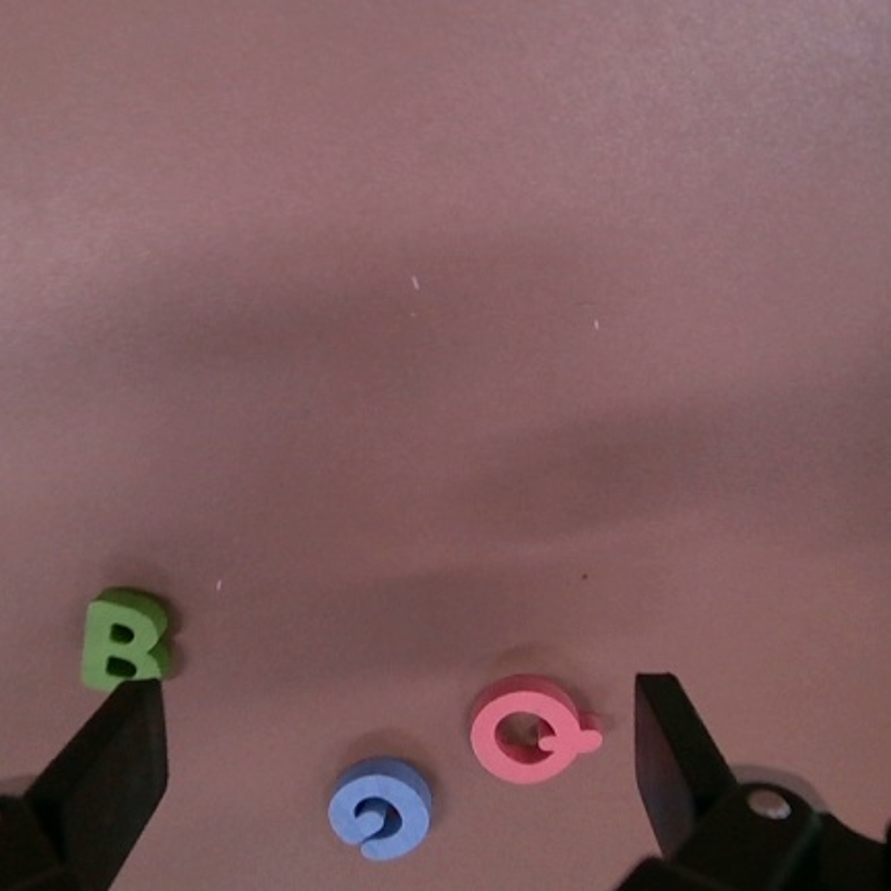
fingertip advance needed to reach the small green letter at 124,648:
7 centimetres.
